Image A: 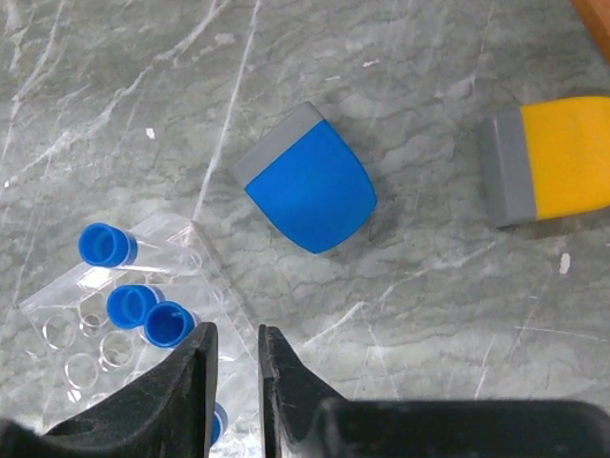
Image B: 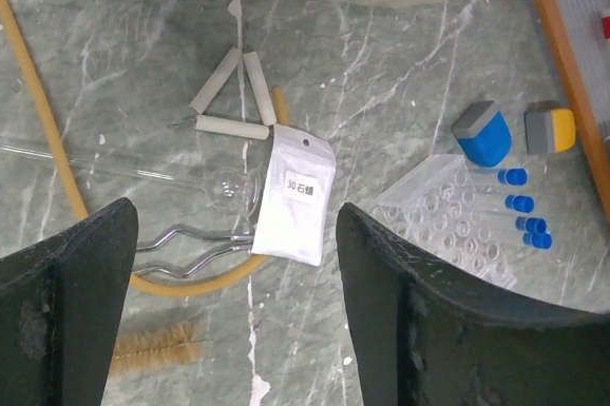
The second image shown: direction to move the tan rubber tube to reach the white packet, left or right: right
